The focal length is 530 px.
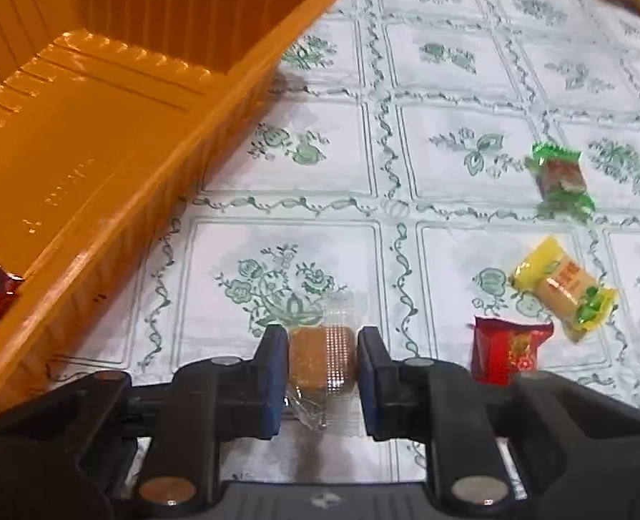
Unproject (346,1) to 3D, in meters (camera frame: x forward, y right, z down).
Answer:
(0.346, 0.019, -0.182)

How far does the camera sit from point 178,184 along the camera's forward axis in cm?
21.5

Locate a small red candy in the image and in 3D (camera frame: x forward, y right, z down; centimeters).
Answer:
(510,350), at (18.9, 7.1, 3.5)

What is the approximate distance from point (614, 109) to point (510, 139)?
0.100 m

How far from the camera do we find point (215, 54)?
28.4 cm

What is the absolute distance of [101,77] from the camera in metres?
0.283

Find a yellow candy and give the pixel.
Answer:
(564, 287)

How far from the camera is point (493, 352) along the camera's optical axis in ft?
0.630

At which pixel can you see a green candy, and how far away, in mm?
(558,179), 249 mm

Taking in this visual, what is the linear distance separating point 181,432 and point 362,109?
237 millimetres

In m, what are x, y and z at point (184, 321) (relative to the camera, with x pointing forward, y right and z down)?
(0.207, -0.054, 0.025)

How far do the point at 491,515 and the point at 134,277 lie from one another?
187 millimetres

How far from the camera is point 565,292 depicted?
8.41 inches

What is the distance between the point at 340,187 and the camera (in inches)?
9.86

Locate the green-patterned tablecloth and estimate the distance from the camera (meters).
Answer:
[445, 42], 0.328 meters

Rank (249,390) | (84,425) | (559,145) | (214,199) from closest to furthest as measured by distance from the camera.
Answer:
(84,425)
(249,390)
(214,199)
(559,145)

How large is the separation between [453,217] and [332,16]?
0.587 feet

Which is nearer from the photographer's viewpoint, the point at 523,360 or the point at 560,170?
the point at 523,360

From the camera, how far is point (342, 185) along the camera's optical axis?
250 mm

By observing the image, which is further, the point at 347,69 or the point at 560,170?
the point at 347,69

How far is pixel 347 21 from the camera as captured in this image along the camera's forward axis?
0.332 metres
